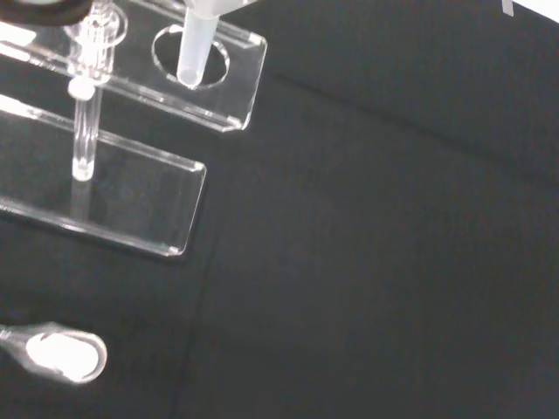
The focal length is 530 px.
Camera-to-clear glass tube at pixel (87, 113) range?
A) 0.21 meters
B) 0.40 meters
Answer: B
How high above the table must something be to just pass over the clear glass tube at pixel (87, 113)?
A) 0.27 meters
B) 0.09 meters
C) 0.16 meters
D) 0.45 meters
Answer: B
